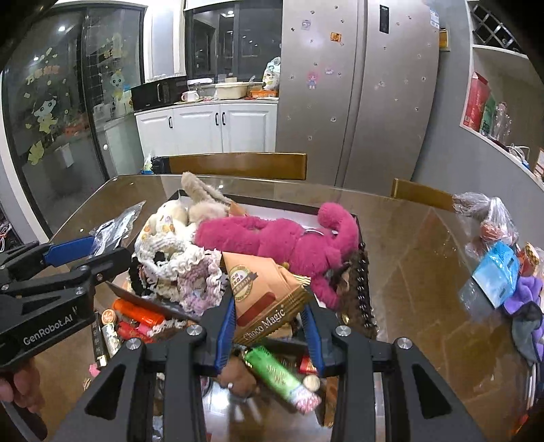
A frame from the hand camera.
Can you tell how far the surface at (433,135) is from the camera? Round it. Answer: 85 centimetres
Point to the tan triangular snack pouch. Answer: (261,289)
